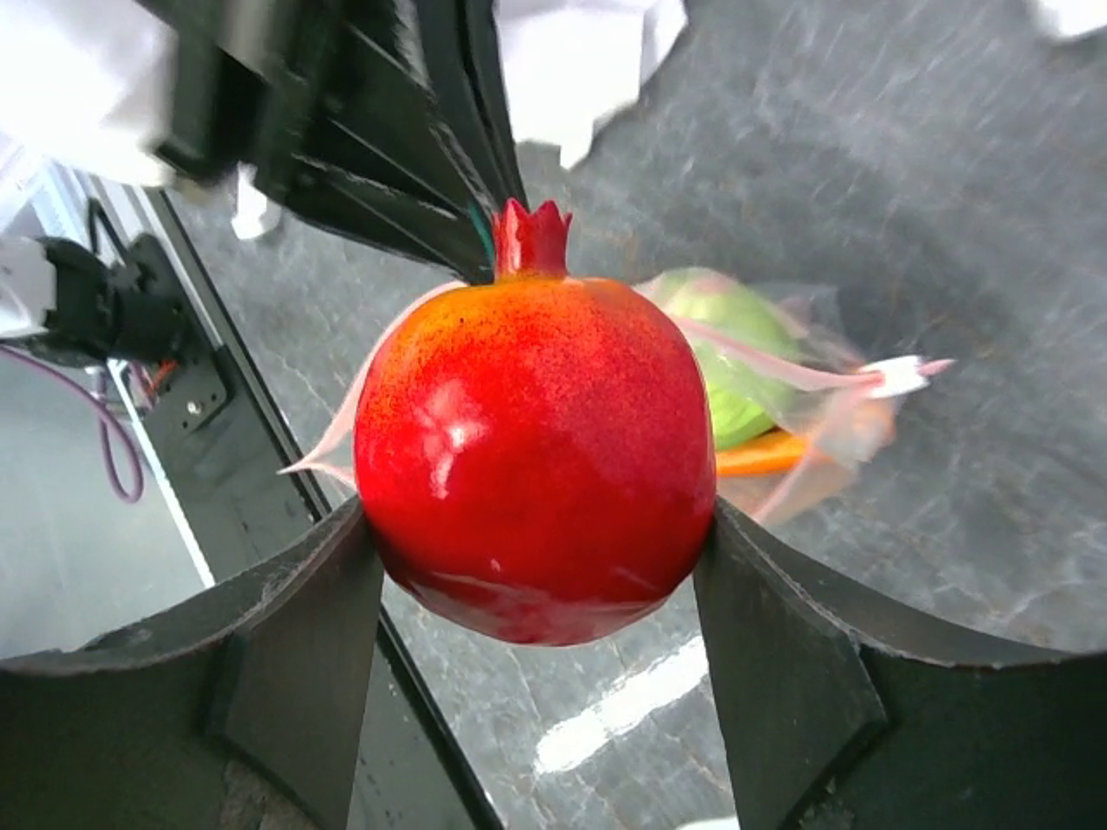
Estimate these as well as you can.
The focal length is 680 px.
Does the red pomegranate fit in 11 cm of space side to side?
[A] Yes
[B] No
A
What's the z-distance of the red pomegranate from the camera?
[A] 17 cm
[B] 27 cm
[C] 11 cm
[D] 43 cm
C
